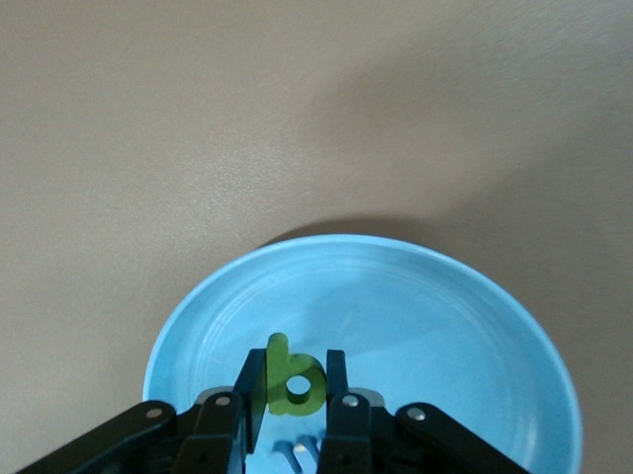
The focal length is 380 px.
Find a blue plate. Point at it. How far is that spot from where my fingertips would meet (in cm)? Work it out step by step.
Where the fingertips would meet: pixel (295, 385), depth ≈ 16.4 cm
Blue plate: pixel (427, 331), depth ≈ 18.0 cm
Ahead = object depth − fingertip depth = 18.0 − 16.4 = 1.6 cm
Right of the fingertips ≈ 6.1 cm
Down from the fingertips ≈ -2.0 cm
Straight-line distance = √(ahead² + right² + down²) = √(1.6² + 6.1² + (-2.0)²) = 6.6 cm
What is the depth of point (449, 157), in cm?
16.7
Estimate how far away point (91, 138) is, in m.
0.187
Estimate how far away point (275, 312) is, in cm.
18.8
